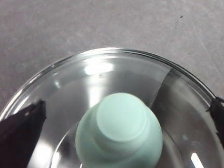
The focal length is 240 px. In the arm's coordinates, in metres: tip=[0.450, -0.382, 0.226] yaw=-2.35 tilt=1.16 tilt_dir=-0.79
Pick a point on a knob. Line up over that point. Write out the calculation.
Knob: at (119, 135)
Going straight down, the gripper lands at: (130, 108)
Gap right in the picture: about -0.006 m
Gap up in the picture: about -0.013 m
Picture right, in the arm's axes = (cos(yaw), sin(yaw)) = (cos(-2.35), sin(-2.35)) = (-0.703, -0.711)
Picture up, in the arm's axes = (-sin(yaw), cos(yaw)) = (0.711, -0.703)
Move = gap right * picture right + gap up * picture up = -0.006 * (-0.703, -0.711) + (-0.013) * (0.711, -0.703) = (-0.005, 0.013) m
New position = tip + move = (0.450, -0.382) + (-0.005, 0.013) = (0.445, -0.369) m
Length of the move = sqrt((-0.005)^2 + 0.013^2) = 0.014 m
Lined up to begin with (within 0.02 m)? 0.014 < 0.02, so yes
